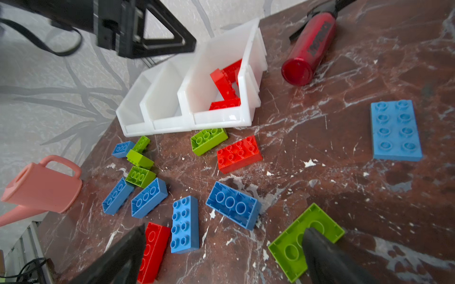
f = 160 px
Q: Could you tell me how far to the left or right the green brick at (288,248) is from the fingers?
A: 6.7 cm to the right.
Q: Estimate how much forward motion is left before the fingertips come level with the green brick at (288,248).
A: About 3.5 cm.
